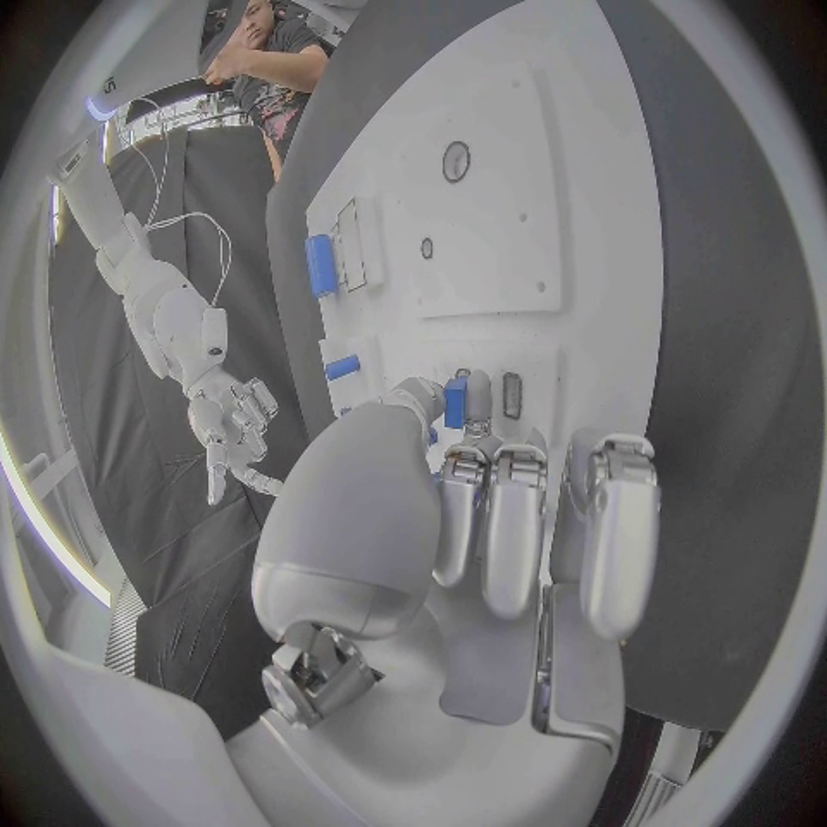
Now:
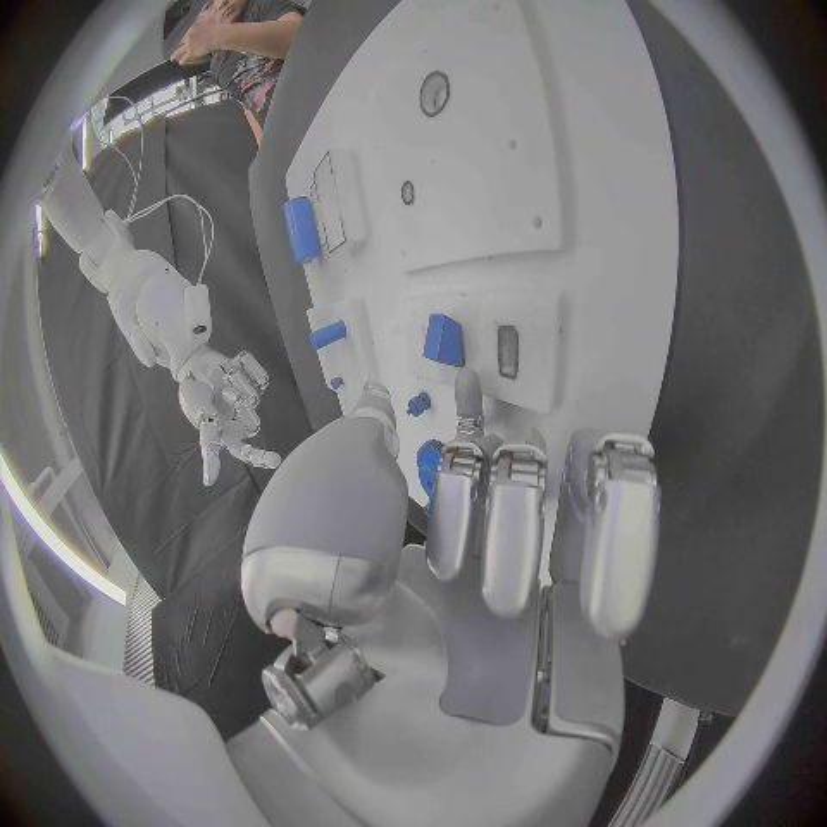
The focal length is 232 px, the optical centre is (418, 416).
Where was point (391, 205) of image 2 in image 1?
[411, 257]
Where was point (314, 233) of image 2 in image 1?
[333, 270]
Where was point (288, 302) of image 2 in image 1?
[300, 330]
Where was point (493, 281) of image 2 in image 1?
[500, 334]
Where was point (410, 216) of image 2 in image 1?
[428, 269]
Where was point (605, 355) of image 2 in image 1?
[597, 401]
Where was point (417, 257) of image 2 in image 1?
[433, 307]
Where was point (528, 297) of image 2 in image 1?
[530, 350]
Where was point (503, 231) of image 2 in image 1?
[511, 292]
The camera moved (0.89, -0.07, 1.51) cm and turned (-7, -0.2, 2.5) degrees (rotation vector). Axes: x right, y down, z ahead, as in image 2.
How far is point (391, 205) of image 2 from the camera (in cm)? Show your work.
Match in image 1: (411, 257)
Lens distortion: too large to triangulate
Estimated depth: about 13.4 cm
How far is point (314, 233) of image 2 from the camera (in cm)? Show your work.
Match in image 1: (333, 270)
Lens distortion: too large to triangulate
Estimated depth: about 22.4 cm
